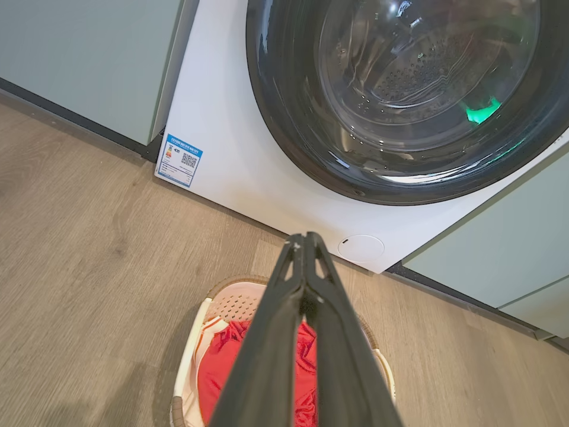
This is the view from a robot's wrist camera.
Query: Estimate how far from the lens point column 494, row 117 is.
Result: 41.5 cm
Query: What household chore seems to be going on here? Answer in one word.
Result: Laundry
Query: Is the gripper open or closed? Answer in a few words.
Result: It looks closed.
Query: whats closer to the camera point column 109, row 112 or point column 477, row 346
Result: point column 109, row 112
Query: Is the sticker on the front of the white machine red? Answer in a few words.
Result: No, it's blue and white.
Query: I want to know how far the basket at column 233, row 299 is from the camera.
Result: 47.2 cm
Query: Kindly provide the distance between the basket at column 233, row 299 and point column 85, row 227.
Result: 29.9 cm
